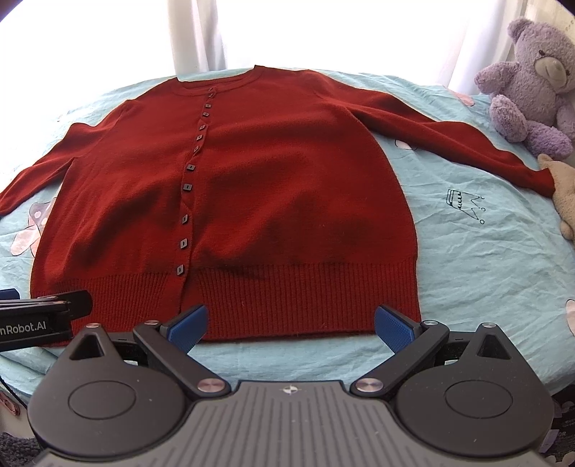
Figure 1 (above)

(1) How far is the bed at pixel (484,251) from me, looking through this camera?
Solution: 0.241 m.
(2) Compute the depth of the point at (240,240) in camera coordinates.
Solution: 0.229 m.
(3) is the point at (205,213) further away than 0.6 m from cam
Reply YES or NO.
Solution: NO.
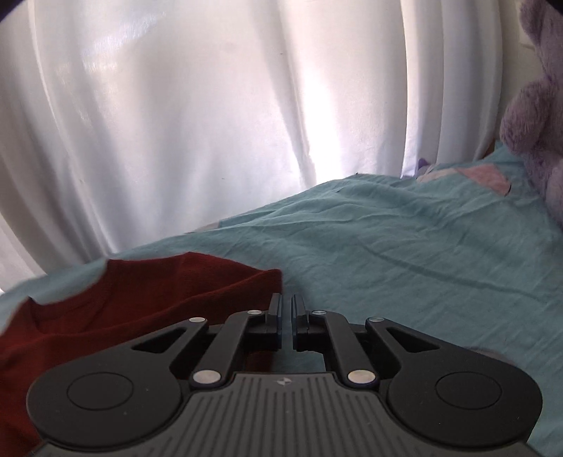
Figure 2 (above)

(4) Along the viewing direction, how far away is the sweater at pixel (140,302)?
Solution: 0.217 m.
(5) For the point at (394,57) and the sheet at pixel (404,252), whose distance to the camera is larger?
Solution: The point at (394,57).
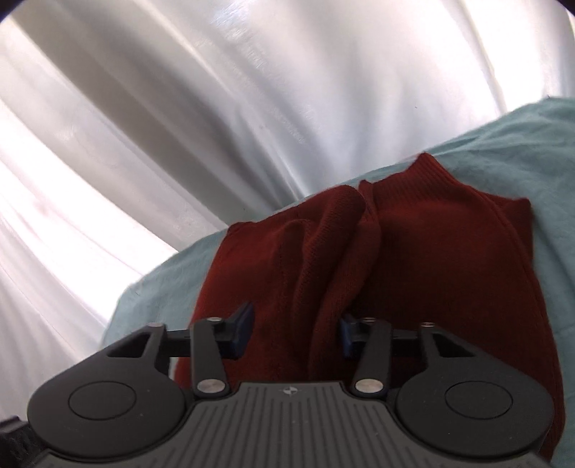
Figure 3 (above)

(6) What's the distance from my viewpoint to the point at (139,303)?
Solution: 0.510 m.
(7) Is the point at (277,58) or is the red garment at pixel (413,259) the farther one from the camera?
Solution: The point at (277,58).
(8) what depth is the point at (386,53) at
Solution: 0.236 m.
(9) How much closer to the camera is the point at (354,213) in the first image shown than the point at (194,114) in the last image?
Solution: 0.059 m.
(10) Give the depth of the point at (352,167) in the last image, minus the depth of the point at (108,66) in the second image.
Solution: 0.168 m.
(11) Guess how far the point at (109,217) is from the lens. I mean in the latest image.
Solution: 0.490 m.
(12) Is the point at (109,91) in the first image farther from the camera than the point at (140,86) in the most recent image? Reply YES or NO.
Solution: YES.
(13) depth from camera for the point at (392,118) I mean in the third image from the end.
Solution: 0.338 m.
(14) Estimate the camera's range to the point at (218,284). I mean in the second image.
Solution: 0.207 m.
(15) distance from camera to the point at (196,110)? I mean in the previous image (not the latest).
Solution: 0.281 m.
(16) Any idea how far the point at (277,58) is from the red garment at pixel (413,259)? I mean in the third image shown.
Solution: 0.274 m.
